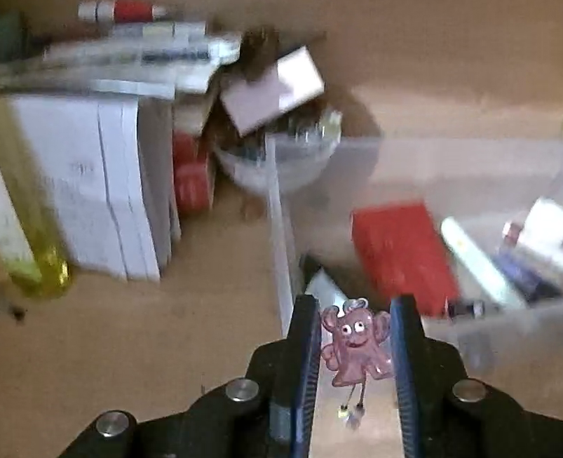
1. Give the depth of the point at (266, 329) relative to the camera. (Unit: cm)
26.5
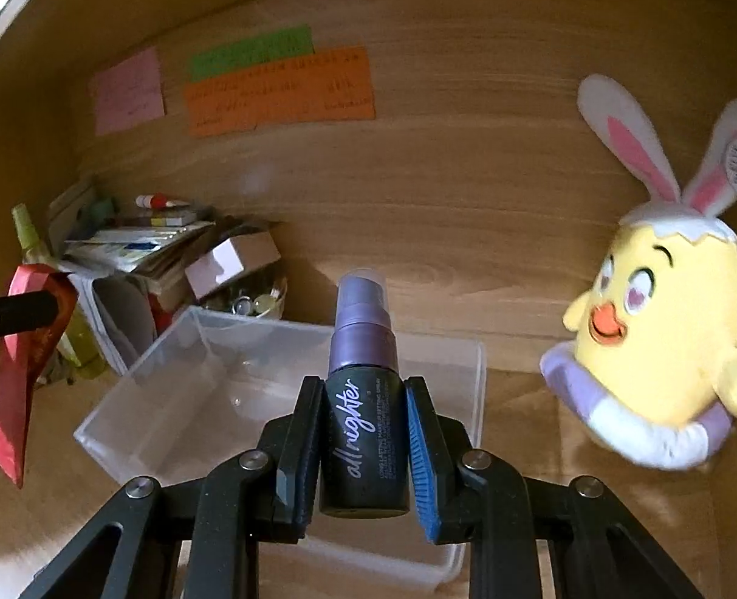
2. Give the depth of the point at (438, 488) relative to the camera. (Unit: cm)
7.1
